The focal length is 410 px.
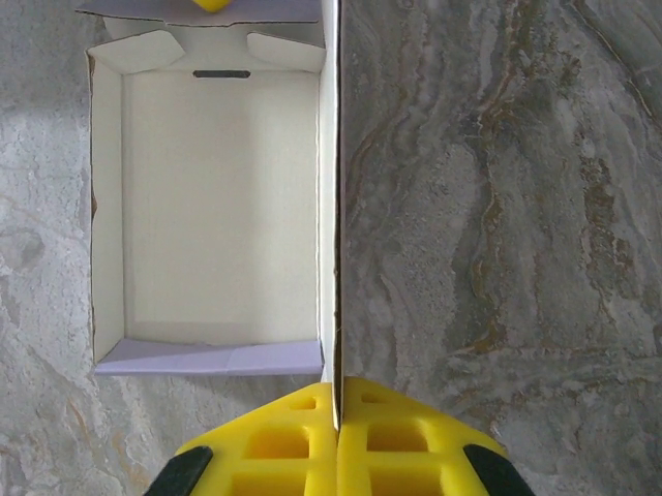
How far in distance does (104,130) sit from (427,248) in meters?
0.239

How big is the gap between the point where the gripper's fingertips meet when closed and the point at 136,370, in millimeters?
199

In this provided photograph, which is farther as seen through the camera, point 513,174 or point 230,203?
point 513,174

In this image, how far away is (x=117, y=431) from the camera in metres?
0.276

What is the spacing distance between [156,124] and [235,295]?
0.421 ft

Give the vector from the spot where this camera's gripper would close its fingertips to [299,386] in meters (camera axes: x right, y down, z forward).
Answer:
(-0.025, 0.065, 0.199)

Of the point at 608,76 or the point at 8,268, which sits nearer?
the point at 8,268

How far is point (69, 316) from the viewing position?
0.925 ft

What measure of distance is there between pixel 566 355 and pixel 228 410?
26.1 centimetres

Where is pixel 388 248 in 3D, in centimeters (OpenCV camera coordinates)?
(4.3, 0.0, 31.1)

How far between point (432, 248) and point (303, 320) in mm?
115

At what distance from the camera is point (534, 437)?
0.303m

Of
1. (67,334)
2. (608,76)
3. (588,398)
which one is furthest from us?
(608,76)

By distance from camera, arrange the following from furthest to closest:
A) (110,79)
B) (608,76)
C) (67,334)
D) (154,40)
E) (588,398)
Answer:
(608,76) > (588,398) > (67,334) > (110,79) > (154,40)

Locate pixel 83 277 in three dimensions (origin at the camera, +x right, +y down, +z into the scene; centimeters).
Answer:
(-17.8, 2.1, 28.6)

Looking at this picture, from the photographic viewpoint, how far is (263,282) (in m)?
0.280

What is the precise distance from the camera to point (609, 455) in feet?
1.008

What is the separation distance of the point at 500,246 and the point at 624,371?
0.140 m

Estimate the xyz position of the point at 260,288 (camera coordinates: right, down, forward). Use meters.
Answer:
(-0.050, 0.028, 0.280)

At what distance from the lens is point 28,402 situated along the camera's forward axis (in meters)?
0.272

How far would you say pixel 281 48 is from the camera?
0.810ft

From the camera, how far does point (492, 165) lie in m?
0.328

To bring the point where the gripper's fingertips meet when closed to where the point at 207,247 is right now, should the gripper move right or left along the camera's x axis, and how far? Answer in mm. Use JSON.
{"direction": "left", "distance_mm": 87}

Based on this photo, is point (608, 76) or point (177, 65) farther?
point (608, 76)

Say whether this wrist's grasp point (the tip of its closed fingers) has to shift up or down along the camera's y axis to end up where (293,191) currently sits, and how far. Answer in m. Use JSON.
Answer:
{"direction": "up", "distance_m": 0.075}

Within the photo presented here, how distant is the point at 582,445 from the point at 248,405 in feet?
0.837

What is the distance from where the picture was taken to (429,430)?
0.069 metres
